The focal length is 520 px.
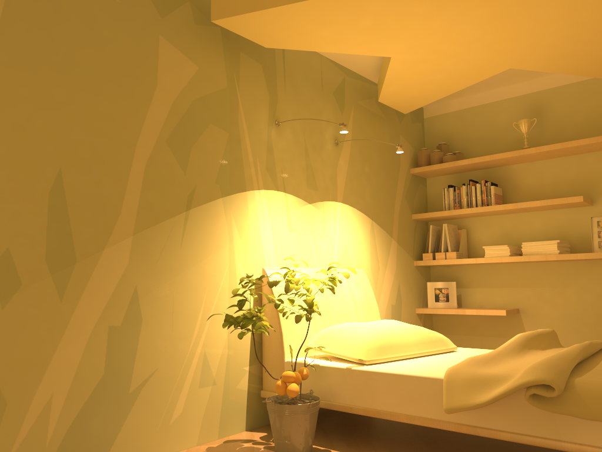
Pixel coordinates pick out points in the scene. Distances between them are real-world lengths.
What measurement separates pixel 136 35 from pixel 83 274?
1.18 meters

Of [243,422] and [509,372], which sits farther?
[243,422]

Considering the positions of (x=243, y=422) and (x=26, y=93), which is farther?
(x=243, y=422)

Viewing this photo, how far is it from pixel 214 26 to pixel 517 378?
7.68 ft

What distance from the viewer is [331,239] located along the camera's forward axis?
141 inches

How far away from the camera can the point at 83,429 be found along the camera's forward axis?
2.17m

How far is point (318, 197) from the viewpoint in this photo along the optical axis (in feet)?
11.5

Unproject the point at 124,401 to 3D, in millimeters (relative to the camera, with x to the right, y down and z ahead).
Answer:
(-784, 781, 2322)

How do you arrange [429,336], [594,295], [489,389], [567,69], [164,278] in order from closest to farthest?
1. [489,389]
2. [164,278]
3. [429,336]
4. [567,69]
5. [594,295]

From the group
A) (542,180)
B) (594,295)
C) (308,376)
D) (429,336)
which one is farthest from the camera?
(542,180)

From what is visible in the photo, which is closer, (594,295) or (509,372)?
(509,372)

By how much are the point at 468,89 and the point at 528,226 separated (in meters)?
1.25

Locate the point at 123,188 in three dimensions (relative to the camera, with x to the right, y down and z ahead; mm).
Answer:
(-819, -175, 2408)

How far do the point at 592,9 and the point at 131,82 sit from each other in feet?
7.64

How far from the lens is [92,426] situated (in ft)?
7.22

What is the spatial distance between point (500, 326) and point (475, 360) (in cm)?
216

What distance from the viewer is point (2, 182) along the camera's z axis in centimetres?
201

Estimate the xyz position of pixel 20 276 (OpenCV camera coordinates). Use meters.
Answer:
(-1.09, 0.20, 2.03)

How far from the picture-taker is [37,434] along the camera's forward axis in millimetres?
2031

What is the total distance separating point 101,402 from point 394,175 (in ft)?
9.51

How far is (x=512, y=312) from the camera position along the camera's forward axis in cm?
403

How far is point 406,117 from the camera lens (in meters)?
4.57

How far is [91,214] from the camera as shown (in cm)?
228
